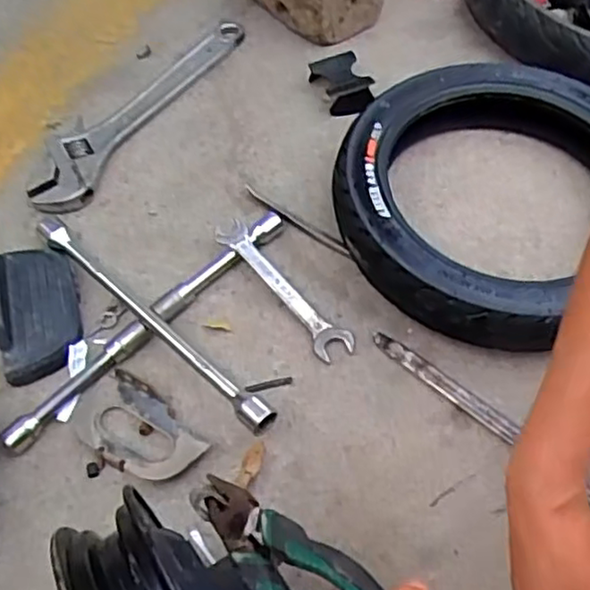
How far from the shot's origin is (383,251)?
63.6cm

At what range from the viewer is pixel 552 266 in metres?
0.712

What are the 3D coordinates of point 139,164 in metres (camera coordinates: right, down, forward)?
(-0.176, -0.148, 0.779)

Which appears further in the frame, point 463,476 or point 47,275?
point 47,275

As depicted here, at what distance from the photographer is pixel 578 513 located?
1.262 feet

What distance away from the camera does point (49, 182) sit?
2.456 ft

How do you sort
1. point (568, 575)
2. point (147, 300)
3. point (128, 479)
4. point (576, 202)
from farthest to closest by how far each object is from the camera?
point (576, 202) > point (147, 300) > point (128, 479) > point (568, 575)

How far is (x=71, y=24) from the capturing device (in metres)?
0.877

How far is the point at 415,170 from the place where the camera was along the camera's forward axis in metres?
0.775

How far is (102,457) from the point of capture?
61.2cm

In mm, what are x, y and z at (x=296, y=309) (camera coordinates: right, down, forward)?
(1, 15, 683)

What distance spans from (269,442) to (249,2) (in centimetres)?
56.5

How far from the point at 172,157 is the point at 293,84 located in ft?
0.564

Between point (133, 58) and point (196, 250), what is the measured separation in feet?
0.943

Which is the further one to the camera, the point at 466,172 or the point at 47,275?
the point at 466,172

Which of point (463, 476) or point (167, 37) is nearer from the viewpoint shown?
point (463, 476)

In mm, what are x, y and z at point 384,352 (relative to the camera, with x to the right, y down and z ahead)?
(87, 56, 666)

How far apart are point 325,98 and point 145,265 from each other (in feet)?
0.973

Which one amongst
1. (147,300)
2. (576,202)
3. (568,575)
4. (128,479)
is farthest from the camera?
(576,202)

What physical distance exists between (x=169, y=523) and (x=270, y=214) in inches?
12.76

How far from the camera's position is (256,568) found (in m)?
0.373

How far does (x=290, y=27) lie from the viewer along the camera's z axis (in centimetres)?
87.0

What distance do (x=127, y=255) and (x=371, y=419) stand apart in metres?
0.312
